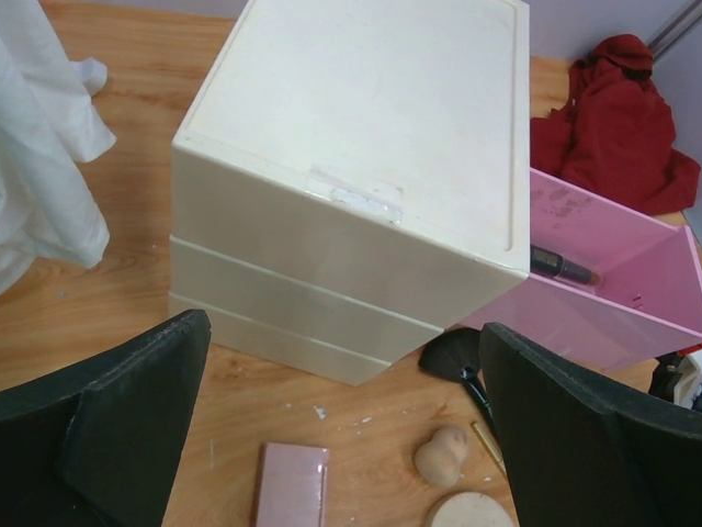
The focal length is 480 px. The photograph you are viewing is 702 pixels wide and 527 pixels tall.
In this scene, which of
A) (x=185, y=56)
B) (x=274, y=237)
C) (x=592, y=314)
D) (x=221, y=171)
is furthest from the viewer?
(x=185, y=56)

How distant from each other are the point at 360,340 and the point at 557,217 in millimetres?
151

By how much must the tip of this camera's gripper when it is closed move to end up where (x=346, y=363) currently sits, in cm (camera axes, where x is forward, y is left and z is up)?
(22.3, 0.1, -5.9)

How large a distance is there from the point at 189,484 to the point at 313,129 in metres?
0.280

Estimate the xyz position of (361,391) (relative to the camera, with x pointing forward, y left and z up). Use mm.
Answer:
(424, -9, -115)

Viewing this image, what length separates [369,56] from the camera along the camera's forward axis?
0.840ft

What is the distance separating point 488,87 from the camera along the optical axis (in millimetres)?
279

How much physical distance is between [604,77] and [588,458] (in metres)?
0.794

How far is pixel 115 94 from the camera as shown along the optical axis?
1.559ft

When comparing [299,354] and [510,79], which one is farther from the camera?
[299,354]

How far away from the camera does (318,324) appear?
12.41 inches

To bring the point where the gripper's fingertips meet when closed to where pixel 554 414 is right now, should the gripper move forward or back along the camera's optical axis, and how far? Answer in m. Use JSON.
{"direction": "back", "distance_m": 0.053}

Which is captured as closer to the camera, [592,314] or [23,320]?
[592,314]

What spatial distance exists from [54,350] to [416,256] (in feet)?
0.981

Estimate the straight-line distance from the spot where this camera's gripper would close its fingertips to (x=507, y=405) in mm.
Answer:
53

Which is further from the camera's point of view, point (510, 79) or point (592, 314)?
point (510, 79)

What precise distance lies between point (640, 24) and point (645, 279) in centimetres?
66.3

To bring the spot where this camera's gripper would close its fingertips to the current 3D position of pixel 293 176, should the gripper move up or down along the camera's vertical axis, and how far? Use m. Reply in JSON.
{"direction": "up", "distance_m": 0.057}

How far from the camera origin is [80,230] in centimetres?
23.6

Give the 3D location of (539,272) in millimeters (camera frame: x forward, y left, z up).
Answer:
(323, -128, -6)

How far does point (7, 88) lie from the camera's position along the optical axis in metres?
0.170

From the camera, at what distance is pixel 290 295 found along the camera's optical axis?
0.937ft

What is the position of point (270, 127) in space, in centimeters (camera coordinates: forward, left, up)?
(21.1, 3.6, 6.0)

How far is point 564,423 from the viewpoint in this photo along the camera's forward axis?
9.2 cm

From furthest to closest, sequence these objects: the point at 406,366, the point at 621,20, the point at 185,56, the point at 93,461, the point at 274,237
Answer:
the point at 621,20
the point at 185,56
the point at 406,366
the point at 274,237
the point at 93,461

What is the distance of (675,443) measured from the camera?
2.44 inches

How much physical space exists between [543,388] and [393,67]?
207 millimetres
